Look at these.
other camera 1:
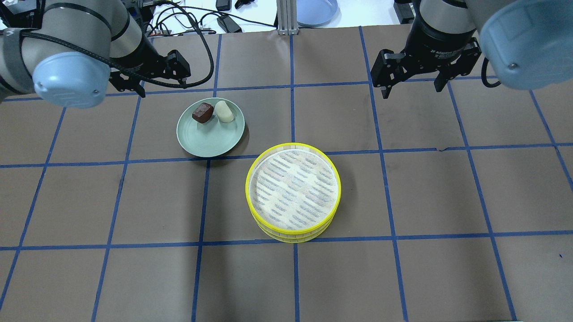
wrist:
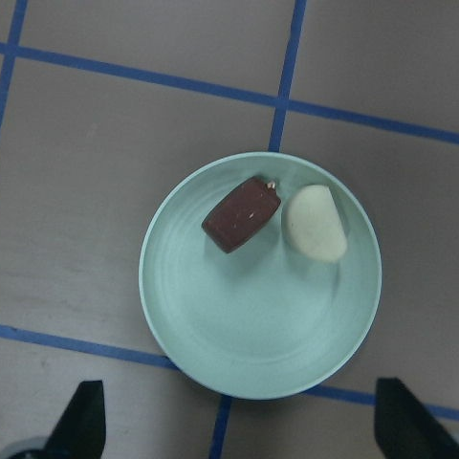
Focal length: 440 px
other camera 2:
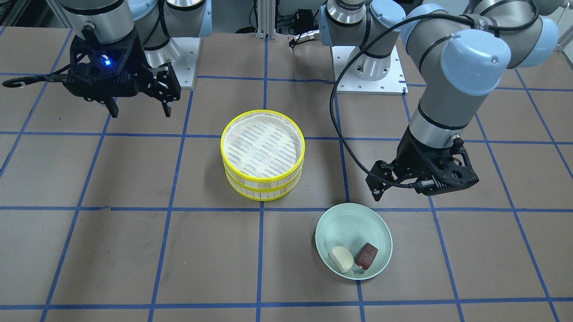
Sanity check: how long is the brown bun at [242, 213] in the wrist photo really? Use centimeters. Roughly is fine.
7 cm
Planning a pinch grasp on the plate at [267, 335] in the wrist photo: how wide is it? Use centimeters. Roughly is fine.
20 cm
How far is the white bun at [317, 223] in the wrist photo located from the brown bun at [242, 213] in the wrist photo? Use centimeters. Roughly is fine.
6 cm
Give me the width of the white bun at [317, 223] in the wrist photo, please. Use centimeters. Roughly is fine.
4 cm
